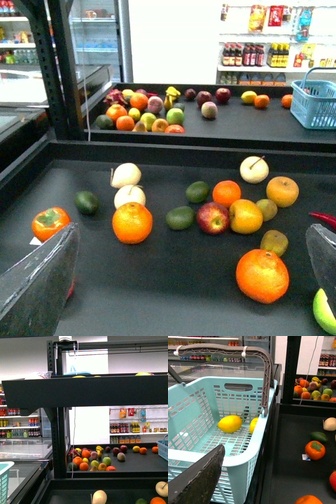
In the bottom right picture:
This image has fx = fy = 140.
- In a straight line, how far is the pale teal basket near (176, 453) from the fingertips?
- 15.8 centimeters
- Is the bright yellow oval lemon near (229, 423) left or right of the robot hand?
- Left
- how much further does the gripper need to advance to be level with the bright yellow oval lemon near (229, 423)
- 34.6 centimeters
